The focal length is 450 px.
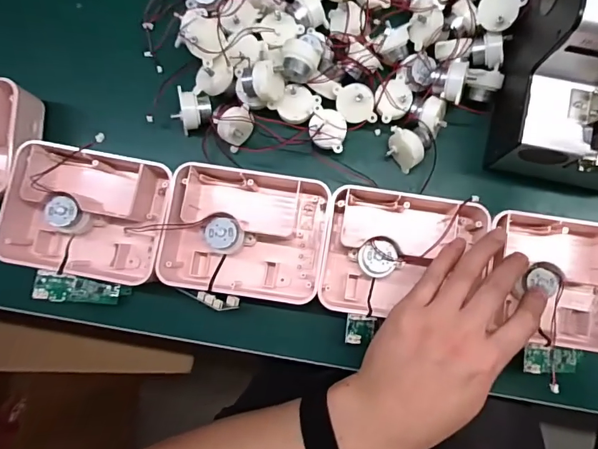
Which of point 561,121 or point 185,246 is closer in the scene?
point 561,121

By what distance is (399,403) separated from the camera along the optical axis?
0.294 meters

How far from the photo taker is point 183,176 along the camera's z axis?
372 mm

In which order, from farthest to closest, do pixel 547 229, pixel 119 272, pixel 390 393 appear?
pixel 119 272
pixel 547 229
pixel 390 393

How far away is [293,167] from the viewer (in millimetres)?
422

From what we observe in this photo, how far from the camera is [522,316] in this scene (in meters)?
0.300

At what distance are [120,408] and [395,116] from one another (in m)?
1.040

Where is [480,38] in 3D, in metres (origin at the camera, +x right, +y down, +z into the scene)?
(0.157, -0.161, 0.374)

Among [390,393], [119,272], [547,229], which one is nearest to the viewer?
[390,393]

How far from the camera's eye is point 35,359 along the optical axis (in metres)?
0.674

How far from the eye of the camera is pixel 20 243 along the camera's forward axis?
386 mm

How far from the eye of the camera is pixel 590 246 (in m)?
0.367

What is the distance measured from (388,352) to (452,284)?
67 millimetres

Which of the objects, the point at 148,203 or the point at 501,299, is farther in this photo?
the point at 148,203

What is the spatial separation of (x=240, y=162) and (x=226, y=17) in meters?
0.123

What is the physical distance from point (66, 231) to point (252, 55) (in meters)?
0.216

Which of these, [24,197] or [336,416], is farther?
[24,197]

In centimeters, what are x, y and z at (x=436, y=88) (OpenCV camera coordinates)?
(11.6, -11.4, 36.6)

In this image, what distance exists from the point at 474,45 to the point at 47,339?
2.187ft

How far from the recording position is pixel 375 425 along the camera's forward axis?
29.5 centimetres

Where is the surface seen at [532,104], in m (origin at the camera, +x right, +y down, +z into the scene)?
(0.169, -0.087, 0.310)

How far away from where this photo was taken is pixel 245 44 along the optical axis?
0.382 m

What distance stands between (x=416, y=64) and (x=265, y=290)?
0.751ft
